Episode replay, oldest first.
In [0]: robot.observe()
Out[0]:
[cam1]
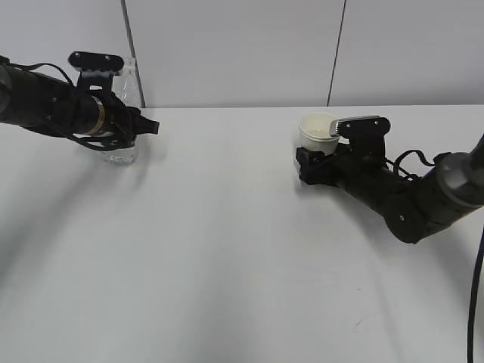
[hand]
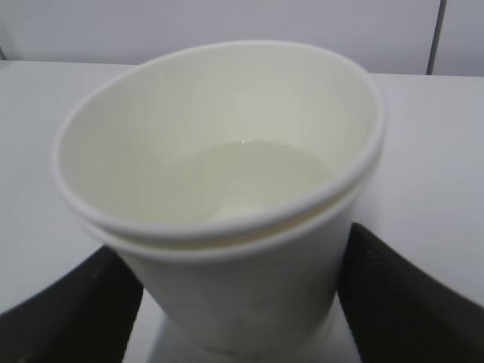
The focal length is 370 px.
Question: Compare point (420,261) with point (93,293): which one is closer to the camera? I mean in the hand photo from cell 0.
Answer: In the depth comparison of point (420,261) and point (93,293), the closer one is point (93,293).

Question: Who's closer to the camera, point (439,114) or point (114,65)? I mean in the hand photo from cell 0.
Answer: Of point (439,114) and point (114,65), the shallower in depth is point (439,114).

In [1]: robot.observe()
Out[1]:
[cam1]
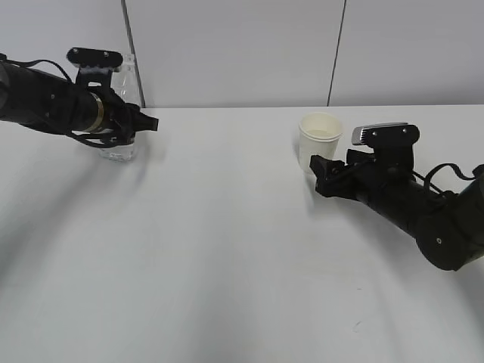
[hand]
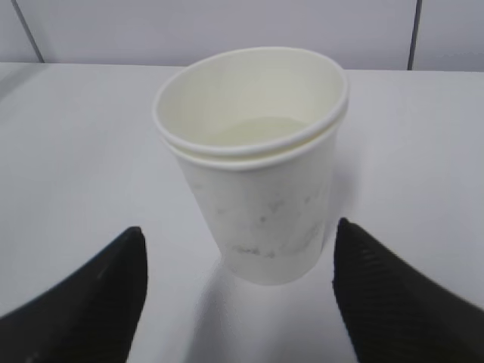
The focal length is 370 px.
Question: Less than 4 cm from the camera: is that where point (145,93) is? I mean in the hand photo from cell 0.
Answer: No

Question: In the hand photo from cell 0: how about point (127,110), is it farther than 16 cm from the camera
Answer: No

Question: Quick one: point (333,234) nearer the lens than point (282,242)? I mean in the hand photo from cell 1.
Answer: No

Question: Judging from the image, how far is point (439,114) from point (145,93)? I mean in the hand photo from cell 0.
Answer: The direct distance between point (439,114) and point (145,93) works out to 18.3 cm.

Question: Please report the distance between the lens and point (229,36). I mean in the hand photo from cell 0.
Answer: Point (229,36) appears at a camera distance of 29.8 cm.

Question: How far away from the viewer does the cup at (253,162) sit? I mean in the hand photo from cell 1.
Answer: The distance from the camera to the cup at (253,162) is 11.6 cm.

